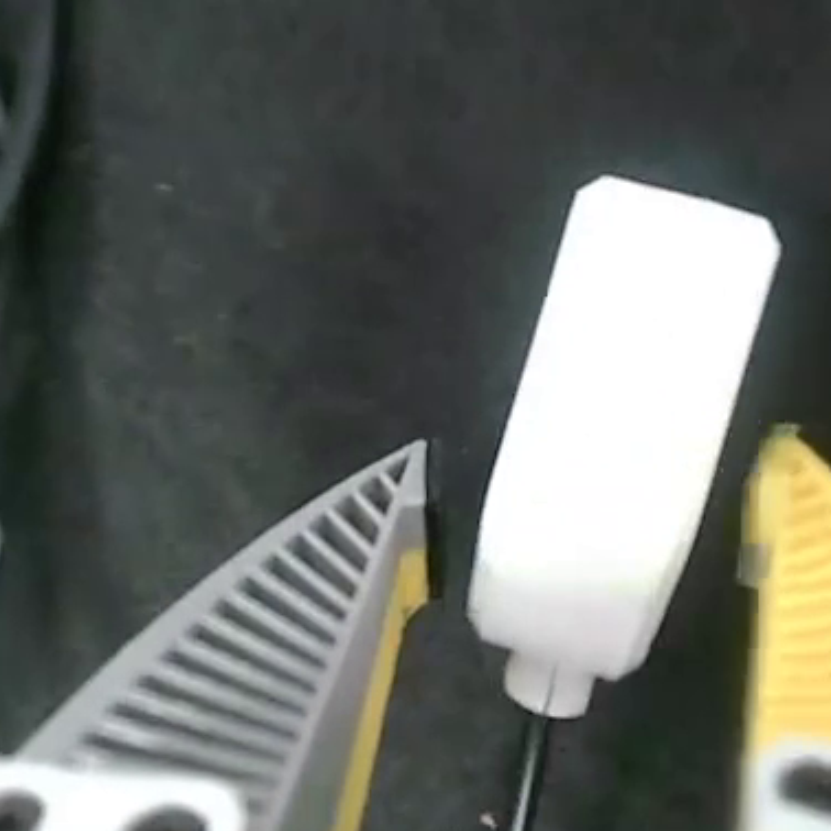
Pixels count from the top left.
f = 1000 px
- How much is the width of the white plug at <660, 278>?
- 2.1 cm.
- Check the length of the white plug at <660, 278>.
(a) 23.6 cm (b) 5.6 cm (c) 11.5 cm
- b
